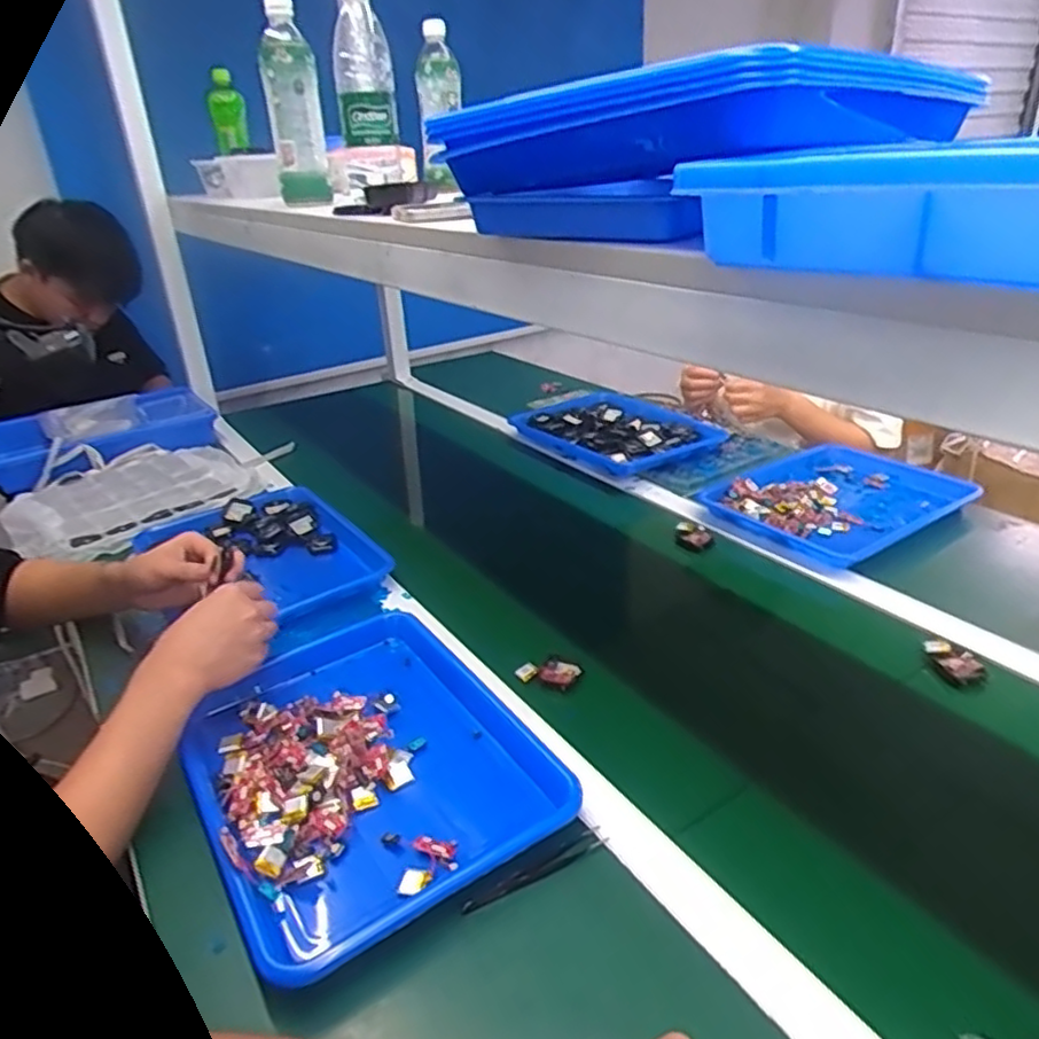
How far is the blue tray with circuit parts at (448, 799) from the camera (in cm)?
63.4
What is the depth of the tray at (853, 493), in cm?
104.4
